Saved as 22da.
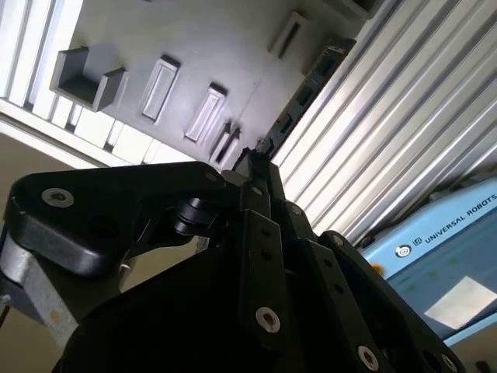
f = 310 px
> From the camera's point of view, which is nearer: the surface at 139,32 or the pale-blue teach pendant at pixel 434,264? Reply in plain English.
I'd say the surface at 139,32.
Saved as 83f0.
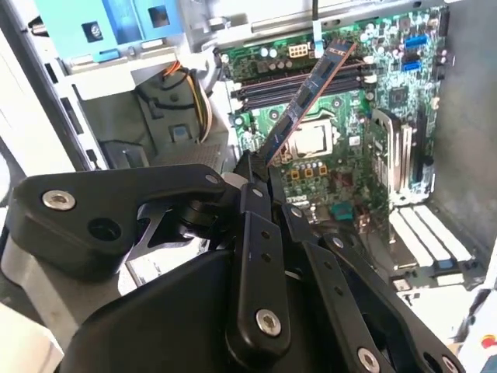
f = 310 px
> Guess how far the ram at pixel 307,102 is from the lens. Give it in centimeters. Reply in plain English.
That's 15.0 cm.
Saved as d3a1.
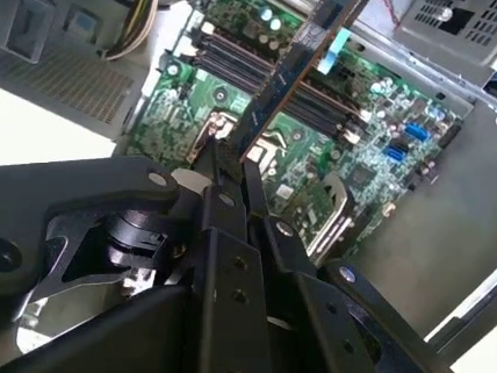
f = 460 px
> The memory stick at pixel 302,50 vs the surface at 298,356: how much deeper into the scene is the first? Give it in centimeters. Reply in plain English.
6.9 cm behind.
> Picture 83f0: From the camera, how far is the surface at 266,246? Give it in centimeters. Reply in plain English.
Its depth is about 8.6 cm.
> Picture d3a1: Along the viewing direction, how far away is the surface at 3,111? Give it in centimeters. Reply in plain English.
Approximately 22.6 cm.
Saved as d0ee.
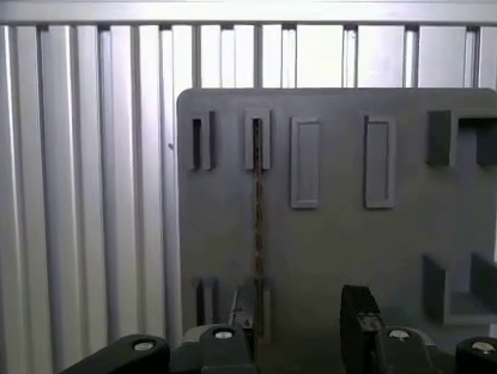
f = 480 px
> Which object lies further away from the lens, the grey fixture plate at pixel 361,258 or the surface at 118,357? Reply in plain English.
The grey fixture plate at pixel 361,258 sits farther back.
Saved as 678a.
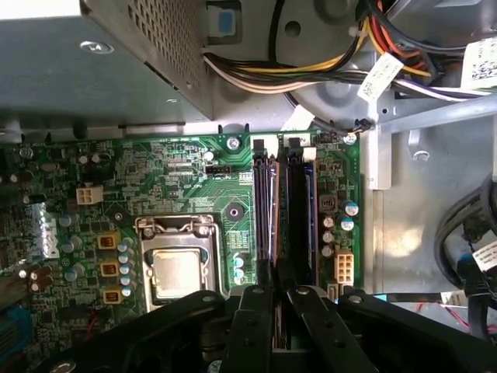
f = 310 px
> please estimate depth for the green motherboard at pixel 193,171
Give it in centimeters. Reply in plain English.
Approximately 19.4 cm.
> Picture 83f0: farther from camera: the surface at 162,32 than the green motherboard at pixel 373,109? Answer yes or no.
No.
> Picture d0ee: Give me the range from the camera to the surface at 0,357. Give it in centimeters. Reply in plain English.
Its depth is about 33.5 cm.
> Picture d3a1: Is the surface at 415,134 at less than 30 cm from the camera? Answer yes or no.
No.
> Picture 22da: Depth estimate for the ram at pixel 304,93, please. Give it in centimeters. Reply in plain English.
I'd estimate 15.4 cm.
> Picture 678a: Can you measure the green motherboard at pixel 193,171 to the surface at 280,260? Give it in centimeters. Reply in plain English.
I get 7.9 cm.
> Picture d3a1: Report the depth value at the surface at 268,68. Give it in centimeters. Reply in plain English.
Estimated at 35.8 cm.
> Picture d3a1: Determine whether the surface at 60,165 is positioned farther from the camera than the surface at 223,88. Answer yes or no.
No.
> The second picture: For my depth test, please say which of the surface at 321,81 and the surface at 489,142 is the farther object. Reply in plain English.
The surface at 489,142 lies farther out.
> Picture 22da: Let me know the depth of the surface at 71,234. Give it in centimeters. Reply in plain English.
6.5 cm from the camera.
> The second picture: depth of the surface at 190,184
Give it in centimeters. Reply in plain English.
It's 10.2 cm away.
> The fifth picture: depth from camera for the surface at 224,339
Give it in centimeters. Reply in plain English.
Maybe 11.0 cm.
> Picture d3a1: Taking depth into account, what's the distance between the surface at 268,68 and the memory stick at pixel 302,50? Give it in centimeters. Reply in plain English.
Roughly 20.9 cm.
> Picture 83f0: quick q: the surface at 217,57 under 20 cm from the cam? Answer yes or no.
No.
